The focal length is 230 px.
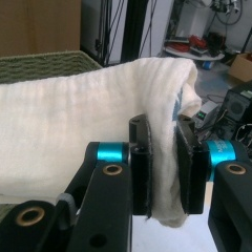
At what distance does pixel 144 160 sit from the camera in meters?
0.077

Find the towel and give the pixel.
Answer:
(45, 142)

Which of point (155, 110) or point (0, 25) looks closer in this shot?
point (155, 110)

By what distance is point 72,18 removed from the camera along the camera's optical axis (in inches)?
69.90

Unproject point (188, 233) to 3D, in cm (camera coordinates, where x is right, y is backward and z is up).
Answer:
(8.9, -32.0, -15.4)

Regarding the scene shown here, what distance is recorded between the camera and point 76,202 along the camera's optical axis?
6.8 cm

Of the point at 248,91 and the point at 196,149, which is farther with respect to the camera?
the point at 248,91

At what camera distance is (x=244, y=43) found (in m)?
2.857

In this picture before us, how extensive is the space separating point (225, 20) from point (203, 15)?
1.328ft

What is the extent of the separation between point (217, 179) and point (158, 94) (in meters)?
0.041

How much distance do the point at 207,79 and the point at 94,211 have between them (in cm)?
268.0

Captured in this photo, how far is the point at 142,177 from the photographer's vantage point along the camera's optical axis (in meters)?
0.078

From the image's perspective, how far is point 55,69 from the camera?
0.484 meters

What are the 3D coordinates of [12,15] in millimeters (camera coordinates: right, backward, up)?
(-743, -1514, 725)

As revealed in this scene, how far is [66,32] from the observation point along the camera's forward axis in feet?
5.926

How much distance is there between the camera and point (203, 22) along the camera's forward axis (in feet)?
9.362

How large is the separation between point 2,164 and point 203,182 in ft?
0.314

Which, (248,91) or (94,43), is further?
(94,43)
